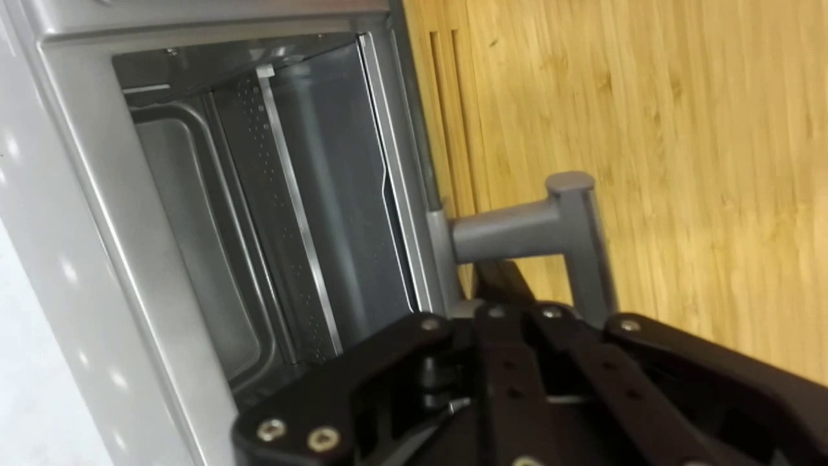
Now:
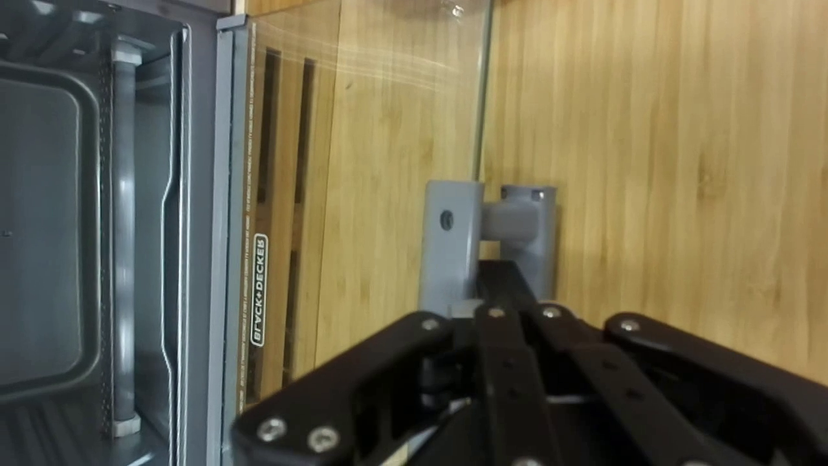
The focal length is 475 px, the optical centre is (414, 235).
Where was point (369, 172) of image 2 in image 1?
[538, 114]
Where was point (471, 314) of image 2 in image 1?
on the gripper
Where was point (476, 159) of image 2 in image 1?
[662, 78]
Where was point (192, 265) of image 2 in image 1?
[420, 233]
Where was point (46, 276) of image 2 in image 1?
[211, 289]
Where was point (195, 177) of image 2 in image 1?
[404, 162]
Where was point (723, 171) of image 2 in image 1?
out of view
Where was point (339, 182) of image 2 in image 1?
[503, 129]
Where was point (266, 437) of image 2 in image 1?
on the gripper
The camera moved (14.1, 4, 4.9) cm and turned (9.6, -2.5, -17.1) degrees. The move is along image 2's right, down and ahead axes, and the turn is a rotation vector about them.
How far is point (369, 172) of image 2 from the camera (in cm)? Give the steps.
Same point in image 1: (538, 114)
Lens distortion: small
Without the rotation = (538, 114) rotated by (-9.6, 2.5, 17.1) degrees = (576, 238)
Shift in x = 576 − 369 = 207 px
Pixels from centre = 576 − 414 = 162 px
Depth = (focal length × move right − pixels from centre × move ahead) / shift = (475 × 14.1 − 162 × 4.9) / 207 = (6697.5 − 793.8) / 207 = 5903.7 / 207 = 28.5 cm
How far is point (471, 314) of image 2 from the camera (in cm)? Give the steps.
Same point in image 1: it moves with the camera, so can't triangulate
Depth ≈ 13.6 cm
